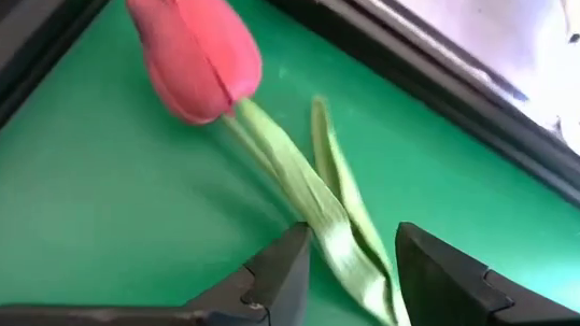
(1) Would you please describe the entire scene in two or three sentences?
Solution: A tulip with a pinkish-red head and pale green leaves lies diagonally across a smooth green surface. Two dark gripper fingers enter from the bottom edge, on either side of the lower end of the flower. Dark edging borders the green surface, and a shiny, light-coloured area is visible in the upper right corner.
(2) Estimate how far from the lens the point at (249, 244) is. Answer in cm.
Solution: 13.6
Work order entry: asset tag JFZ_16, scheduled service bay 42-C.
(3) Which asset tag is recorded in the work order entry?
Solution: JFZ_16
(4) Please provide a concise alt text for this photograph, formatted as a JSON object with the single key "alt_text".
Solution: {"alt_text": "A pinkish-red tulip with green leaves lying on a green surface in front of dark gripper fingers."}
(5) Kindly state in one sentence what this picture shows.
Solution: The picture shows a pinkish-red tulip, apparently artificial, lying on a green surface near the two dark fingers of a gripper.
